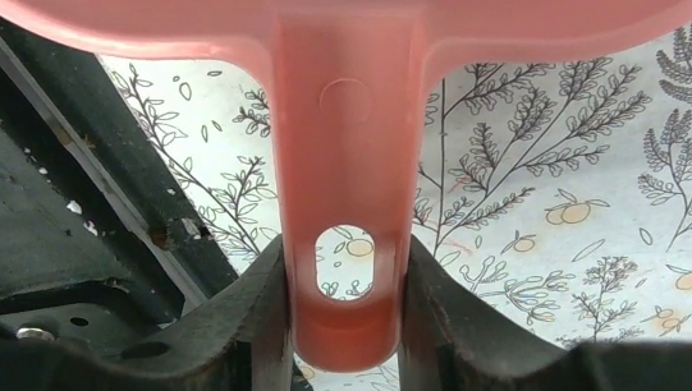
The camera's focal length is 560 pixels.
The nearer to the camera, of pixel (x=530, y=244) and pixel (x=589, y=156), is pixel (x=589, y=156).
The distance between the lens and pixel (x=133, y=389) is 4.2 centimetres.
The Euclidean distance from pixel (x=589, y=156) to pixel (x=599, y=159) measures 0.3 centimetres.
In camera coordinates, pixel (x=599, y=159) has a depth of 15.7 centimetres.
In camera coordinates, pixel (x=200, y=173) has a depth of 15.9 centimetres.
The distance from the camera to pixel (x=26, y=74) comes out to 14.2 centimetres.
